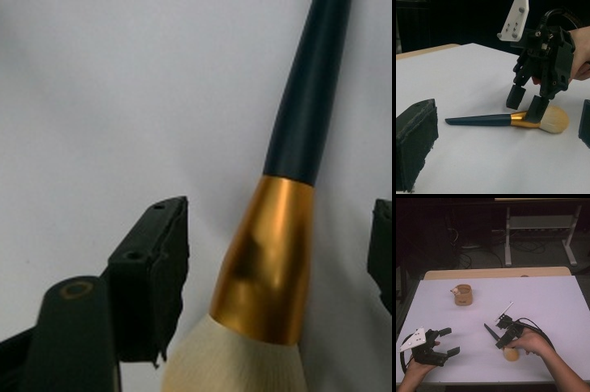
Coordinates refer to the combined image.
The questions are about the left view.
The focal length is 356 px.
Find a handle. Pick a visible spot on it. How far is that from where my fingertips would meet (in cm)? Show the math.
Where the fingertips would meet: pixel (272, 223), depth ≈ 11.2 cm
Handle: pixel (308, 98), depth ≈ 10.9 cm
Forward = object depth - fingertip depth = 10.9 - 11.2 = -0.3 cm
Right of the fingertips ≈ 1.1 cm
Down from the fingertips ≈ -3.8 cm
Total distance = sqrt(forward^2 + right^2 + down^2) = sqrt((-0.3)^2 + 1.1^2 + (-3.8)^2) = 4.0 cm
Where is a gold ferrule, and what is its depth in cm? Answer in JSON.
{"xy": [270, 252], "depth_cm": 10.1}
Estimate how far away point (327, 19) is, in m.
0.11
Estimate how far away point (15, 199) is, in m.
0.15
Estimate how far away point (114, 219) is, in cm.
13.5
